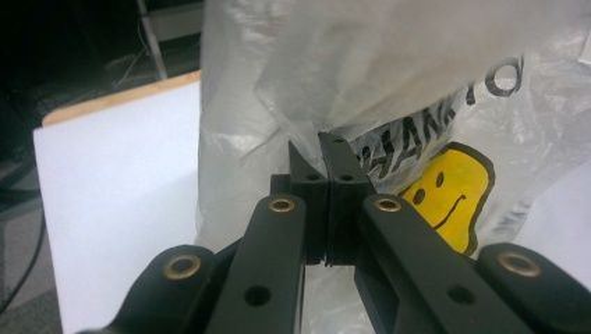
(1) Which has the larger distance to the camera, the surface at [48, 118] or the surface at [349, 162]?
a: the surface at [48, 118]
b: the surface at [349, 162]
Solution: a: the surface at [48, 118]
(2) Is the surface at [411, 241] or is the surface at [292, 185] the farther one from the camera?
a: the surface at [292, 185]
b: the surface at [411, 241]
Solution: a: the surface at [292, 185]
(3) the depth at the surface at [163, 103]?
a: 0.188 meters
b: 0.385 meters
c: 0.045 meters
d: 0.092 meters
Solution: b: 0.385 meters
